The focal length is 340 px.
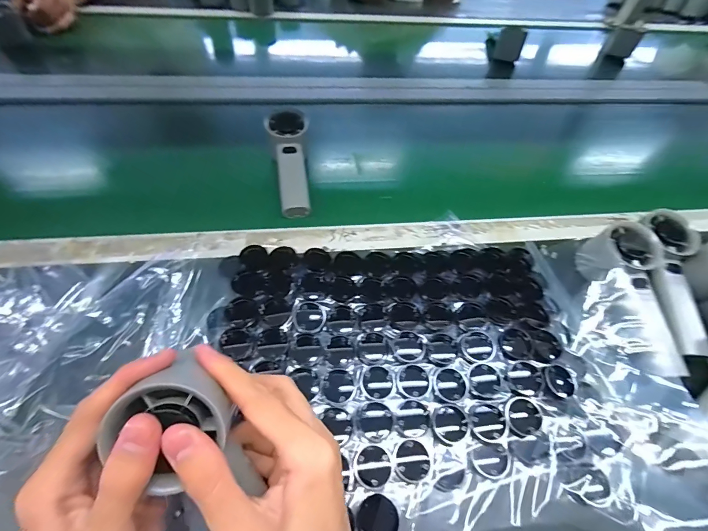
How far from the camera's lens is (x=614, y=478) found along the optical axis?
27.2cm

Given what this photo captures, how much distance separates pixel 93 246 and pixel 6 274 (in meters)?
0.074

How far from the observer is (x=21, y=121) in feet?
2.014

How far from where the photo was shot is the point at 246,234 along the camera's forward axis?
0.402m

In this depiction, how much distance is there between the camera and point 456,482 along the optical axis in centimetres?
27.2

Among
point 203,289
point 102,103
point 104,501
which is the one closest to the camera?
point 104,501

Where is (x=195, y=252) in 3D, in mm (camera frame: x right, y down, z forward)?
(-167, -13, 359)

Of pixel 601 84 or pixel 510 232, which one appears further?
pixel 601 84

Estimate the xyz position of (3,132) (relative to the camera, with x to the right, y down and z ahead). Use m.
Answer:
(-0.594, -0.225, 0.579)

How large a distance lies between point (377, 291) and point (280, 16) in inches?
33.35

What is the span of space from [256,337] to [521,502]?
0.259m

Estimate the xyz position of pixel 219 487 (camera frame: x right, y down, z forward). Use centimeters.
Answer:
(-6.2, 10.3, 15.8)

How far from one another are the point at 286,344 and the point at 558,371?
25.4 cm

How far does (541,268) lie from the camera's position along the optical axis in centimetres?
38.9

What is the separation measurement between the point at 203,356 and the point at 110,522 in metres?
0.077

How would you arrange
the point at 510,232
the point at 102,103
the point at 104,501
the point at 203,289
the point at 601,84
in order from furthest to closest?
the point at 601,84 → the point at 102,103 → the point at 510,232 → the point at 203,289 → the point at 104,501

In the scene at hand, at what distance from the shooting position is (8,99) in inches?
22.18

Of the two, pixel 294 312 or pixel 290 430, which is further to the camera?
pixel 294 312

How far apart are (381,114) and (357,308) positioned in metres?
0.810

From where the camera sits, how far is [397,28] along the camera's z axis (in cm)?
117.5

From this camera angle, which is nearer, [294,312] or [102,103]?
[294,312]

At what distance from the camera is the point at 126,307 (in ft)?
0.978

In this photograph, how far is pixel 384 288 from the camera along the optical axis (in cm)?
35.9
